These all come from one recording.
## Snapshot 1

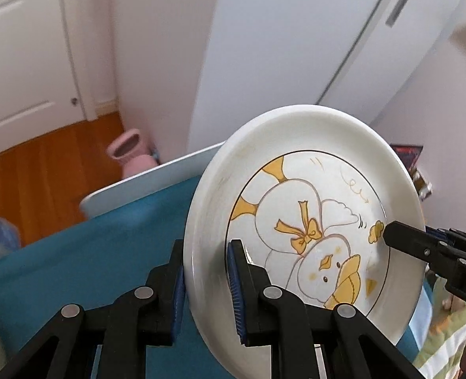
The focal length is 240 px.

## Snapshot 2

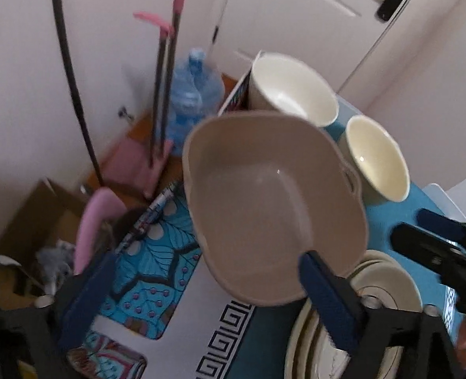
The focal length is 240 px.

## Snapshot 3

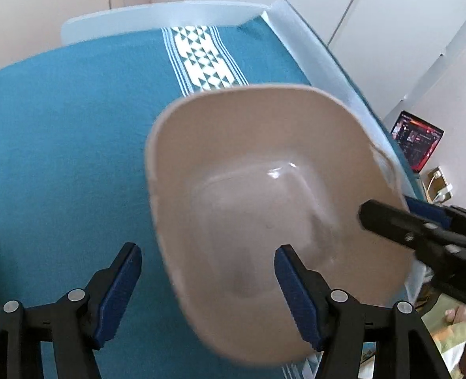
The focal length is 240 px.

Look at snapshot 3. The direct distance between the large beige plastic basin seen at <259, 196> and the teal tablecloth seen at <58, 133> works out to 191 mm.
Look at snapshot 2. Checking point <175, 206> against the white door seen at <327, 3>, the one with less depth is point <175, 206>.
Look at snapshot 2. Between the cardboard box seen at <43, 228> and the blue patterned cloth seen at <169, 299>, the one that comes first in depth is the blue patterned cloth.
